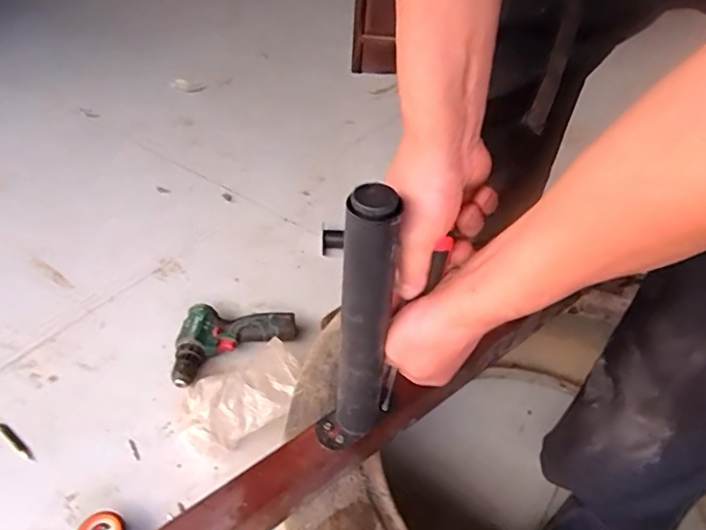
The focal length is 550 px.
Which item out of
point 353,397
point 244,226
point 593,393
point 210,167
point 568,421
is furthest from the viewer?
point 210,167

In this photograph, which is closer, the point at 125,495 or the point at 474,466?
the point at 125,495

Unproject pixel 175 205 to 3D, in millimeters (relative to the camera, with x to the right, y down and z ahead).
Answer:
(-406, -135, 1237)

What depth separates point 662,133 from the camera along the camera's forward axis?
10.82 inches

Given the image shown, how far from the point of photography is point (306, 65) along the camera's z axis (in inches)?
72.26

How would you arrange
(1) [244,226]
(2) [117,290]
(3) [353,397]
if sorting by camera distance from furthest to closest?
(1) [244,226], (2) [117,290], (3) [353,397]

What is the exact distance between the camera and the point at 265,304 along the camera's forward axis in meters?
1.015

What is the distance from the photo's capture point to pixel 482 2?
337 millimetres

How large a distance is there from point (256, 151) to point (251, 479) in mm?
1092

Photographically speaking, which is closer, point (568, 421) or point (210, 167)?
point (568, 421)

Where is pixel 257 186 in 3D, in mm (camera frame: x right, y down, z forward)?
(-230, -189, 1316)

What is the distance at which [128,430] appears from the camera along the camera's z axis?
806mm

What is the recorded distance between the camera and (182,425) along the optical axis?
78.1 centimetres

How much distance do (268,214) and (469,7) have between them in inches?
36.31

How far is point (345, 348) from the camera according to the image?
1.448ft

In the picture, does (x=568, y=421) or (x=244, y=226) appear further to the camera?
(x=244, y=226)

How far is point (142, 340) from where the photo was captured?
93.2 centimetres

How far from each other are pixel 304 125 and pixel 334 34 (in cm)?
78.1

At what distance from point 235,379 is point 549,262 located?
0.578m

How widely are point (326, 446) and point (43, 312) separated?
740 mm

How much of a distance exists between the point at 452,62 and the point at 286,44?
1.913m

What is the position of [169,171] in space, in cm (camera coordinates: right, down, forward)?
(-44.4, -22.7, 131.3)

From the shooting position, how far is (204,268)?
1064 millimetres
